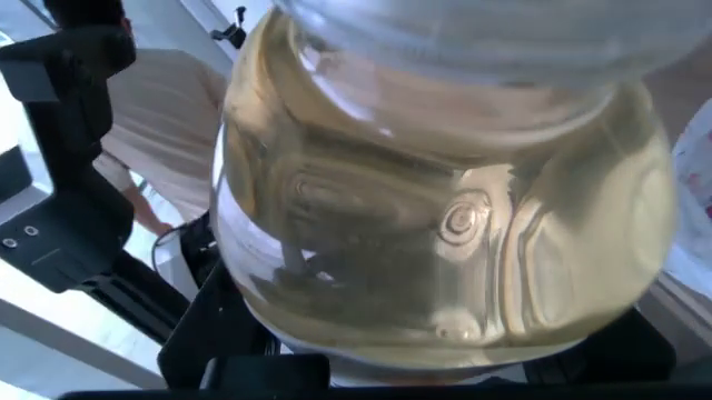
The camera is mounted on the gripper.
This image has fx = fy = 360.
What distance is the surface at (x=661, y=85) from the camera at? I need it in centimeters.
72

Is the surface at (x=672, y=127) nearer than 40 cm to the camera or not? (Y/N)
N

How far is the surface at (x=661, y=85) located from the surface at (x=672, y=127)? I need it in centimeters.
13

